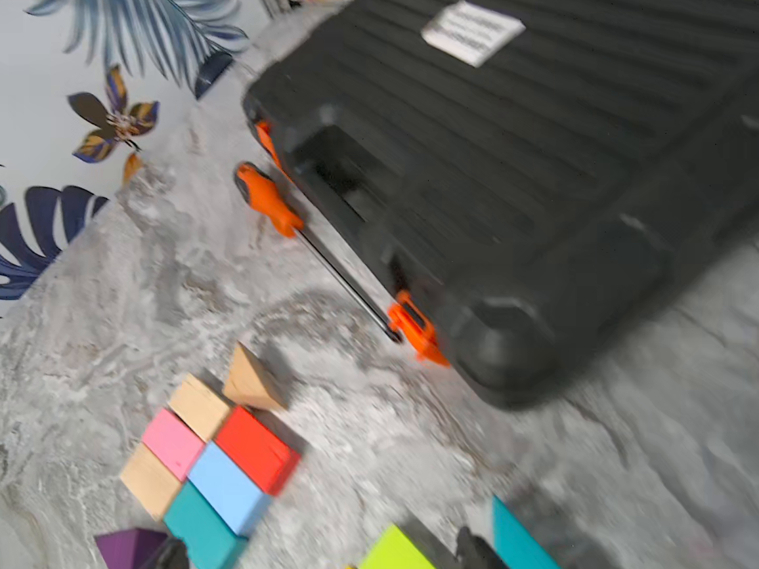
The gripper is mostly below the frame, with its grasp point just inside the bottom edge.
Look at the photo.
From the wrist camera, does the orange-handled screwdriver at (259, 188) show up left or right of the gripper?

left

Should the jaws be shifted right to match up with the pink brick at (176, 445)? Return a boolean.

false

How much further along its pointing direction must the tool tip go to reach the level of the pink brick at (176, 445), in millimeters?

189 mm

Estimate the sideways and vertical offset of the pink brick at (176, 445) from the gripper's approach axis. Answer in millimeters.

113 mm left, 142 mm down

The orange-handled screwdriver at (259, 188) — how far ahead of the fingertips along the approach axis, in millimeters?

356 mm

